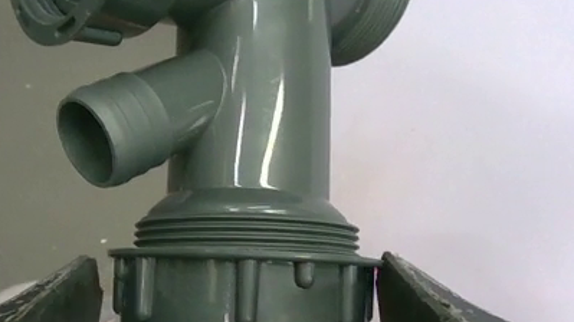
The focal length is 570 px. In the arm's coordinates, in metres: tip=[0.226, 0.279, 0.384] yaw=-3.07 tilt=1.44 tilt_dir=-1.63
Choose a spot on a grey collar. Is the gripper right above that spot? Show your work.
Grey collar: at (243, 301)
Where the gripper would land: (240, 266)
Gap right in the image ~ -0.017 m
Gap up in the image ~ -0.018 m
Image right, in the arm's axes = (cos(yaw), sin(yaw)) = (cos(-3.07), sin(-3.07)) = (-0.997, -0.072)
Image up, in the arm's axes = (-sin(yaw), cos(yaw)) = (0.072, -0.997)
Move = gap right * image right + gap up * image up = -0.017 * (-0.997, -0.072) + (-0.018) * (0.072, -0.997) = (0.016, 0.019) m
Goal = tip + move = (0.226, 0.279) + (0.016, 0.019) = (0.242, 0.298) m
Distance to move = sqrt(0.016**2 + 0.019**2) = 0.025 m
Lined up (within 0.02 m)? 0.025 >= 0.02, so no
